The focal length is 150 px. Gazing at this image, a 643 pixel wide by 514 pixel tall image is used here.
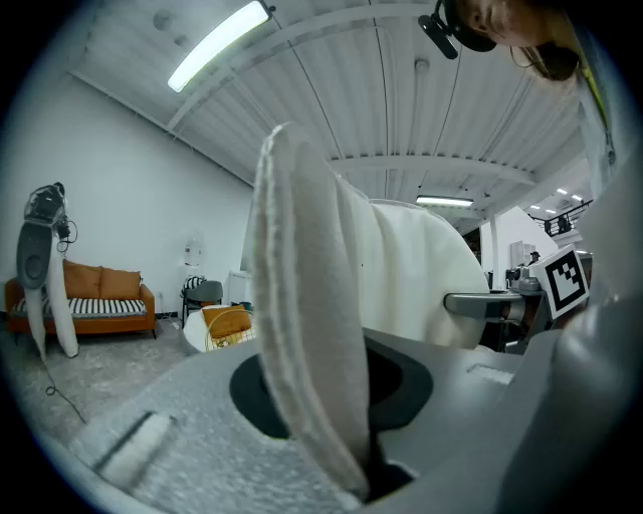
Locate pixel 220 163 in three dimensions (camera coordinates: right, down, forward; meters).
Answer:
(-1.848, -1.607, 2.138)

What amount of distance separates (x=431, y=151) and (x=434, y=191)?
3.961 feet

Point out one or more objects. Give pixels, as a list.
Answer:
- fabric (300,331)

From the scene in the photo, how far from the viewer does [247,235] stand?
3.18 m

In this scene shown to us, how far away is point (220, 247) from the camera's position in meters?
2.54

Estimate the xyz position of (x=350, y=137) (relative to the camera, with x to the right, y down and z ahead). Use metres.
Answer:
(0.349, -1.626, 1.792)

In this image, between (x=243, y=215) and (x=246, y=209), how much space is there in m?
0.17

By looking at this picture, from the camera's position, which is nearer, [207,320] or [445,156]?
[207,320]

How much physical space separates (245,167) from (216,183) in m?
0.69

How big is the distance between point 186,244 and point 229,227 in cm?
94.8

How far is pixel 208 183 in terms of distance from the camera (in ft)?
7.01

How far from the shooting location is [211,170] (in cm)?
213.4

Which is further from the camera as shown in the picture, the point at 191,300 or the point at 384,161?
the point at 384,161

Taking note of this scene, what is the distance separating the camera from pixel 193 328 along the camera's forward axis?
1152mm

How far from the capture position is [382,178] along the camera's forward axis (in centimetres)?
262.2

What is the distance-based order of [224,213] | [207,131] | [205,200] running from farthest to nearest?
1. [224,213]
2. [205,200]
3. [207,131]

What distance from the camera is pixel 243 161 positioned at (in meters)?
2.43

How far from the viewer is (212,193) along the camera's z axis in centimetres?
224.8
